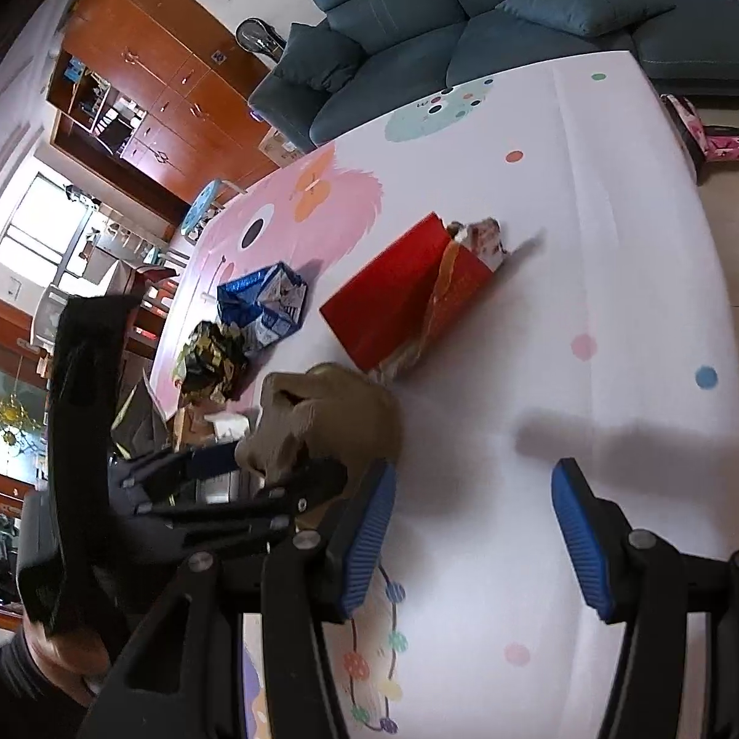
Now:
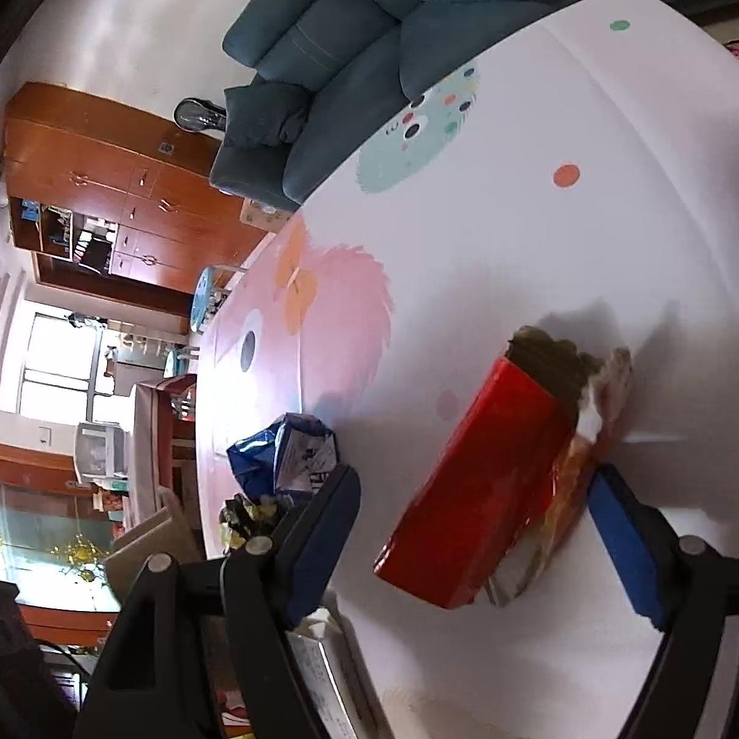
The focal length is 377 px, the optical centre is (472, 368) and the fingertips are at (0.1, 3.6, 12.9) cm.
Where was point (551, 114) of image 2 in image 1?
[523, 121]
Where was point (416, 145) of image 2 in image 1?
[433, 119]
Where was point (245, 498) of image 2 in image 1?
[219, 320]
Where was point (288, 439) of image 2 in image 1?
[275, 275]
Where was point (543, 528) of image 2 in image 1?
[422, 330]
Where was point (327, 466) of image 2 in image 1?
[294, 303]
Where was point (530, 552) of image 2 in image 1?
[412, 345]
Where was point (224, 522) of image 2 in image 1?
[196, 334]
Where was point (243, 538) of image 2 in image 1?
[210, 342]
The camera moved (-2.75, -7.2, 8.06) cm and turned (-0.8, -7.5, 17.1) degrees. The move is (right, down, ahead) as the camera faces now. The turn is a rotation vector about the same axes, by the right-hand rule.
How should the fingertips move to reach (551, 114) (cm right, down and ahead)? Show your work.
In image 1: (523, 121)
Lens distortion: too large to triangulate
Depth by eye ≈ 15.6 cm
Right of the camera ≈ 4.0 cm
Down from the camera ≈ -12.8 cm
Offset = (right, down, depth) − fingertips = (4.0, -12.8, 15.6) − (0.1, 3.6, 12.9) = (3.9, -16.4, 2.7) cm
Between the fingers? no
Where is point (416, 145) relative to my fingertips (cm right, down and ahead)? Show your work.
In image 1: (433, 119)
Lens distortion: too large to triangulate
Depth by eye ≈ 21.4 cm
Right of the camera ≈ -3.7 cm
Down from the camera ≈ -14.6 cm
Offset = (right, down, depth) − fingertips = (-3.7, -14.6, 21.4) − (0.1, 3.6, 12.9) = (-3.8, -18.2, 8.5) cm
Between the fingers? no
